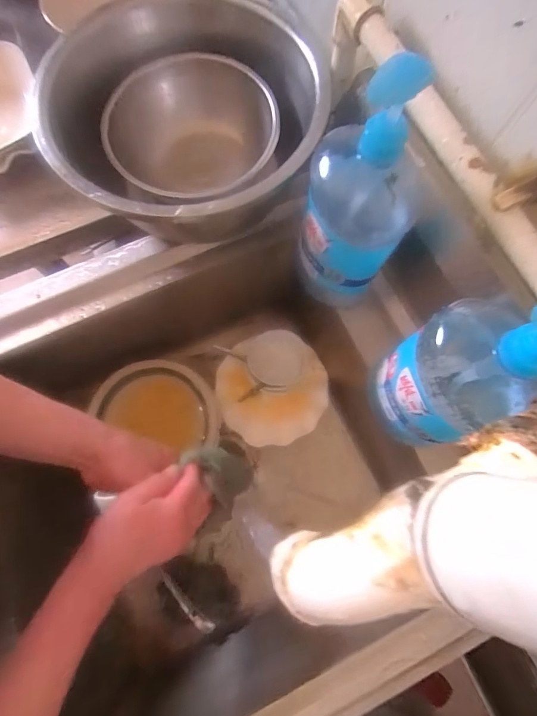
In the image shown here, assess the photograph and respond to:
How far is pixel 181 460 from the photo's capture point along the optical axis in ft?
1.319

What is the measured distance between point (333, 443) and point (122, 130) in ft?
2.023

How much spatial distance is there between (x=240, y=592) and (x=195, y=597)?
0.245 feet

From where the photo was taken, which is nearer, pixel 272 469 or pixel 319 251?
pixel 319 251

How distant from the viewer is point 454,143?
320 millimetres

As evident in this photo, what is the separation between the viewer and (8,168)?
19.79 inches

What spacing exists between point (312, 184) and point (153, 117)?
0.961 feet

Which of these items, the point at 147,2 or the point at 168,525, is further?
the point at 147,2

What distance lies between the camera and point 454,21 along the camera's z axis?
1.135ft

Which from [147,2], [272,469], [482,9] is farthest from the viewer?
[272,469]

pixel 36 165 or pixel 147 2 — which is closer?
pixel 147 2

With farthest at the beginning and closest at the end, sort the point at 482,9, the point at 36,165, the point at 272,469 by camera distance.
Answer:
the point at 272,469 → the point at 36,165 → the point at 482,9

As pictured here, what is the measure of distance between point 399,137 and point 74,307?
0.431 meters

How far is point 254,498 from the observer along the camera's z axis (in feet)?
2.183

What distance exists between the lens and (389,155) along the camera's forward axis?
30.4cm

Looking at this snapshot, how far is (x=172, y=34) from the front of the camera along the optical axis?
499 mm

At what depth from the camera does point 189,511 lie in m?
0.369

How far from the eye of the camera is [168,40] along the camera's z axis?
50.7 cm

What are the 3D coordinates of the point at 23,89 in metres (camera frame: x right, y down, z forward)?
(-0.354, -0.387, 0.516)

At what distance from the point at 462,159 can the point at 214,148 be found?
0.371m

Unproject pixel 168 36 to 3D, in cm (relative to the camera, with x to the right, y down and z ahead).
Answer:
(-14.0, -45.1, 50.1)

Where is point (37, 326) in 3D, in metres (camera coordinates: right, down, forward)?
(-0.308, -0.043, 0.478)

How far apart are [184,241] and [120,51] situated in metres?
0.278
